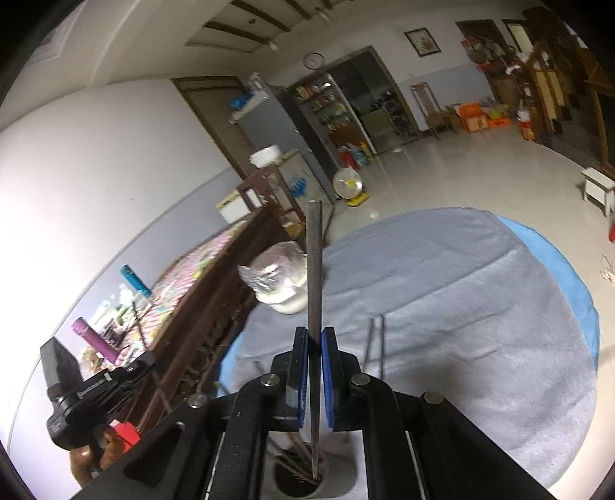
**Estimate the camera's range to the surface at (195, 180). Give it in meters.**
Roughly 1.89 m

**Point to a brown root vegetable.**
No brown root vegetable visible

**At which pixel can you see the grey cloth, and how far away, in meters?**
(462, 307), 0.36 m

